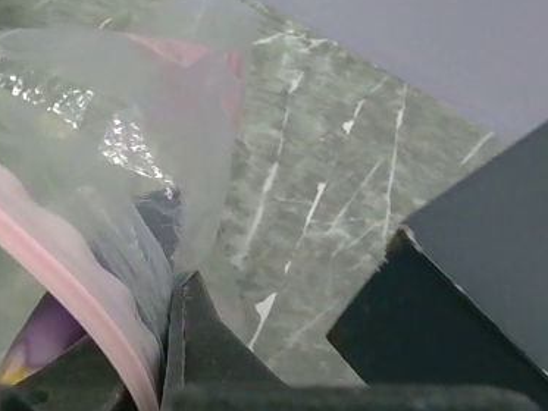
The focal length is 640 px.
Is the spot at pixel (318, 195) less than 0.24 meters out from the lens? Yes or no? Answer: No.
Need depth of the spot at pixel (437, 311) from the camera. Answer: Approx. 0.122 meters.
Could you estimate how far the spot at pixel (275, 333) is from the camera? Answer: Approx. 0.430 meters.
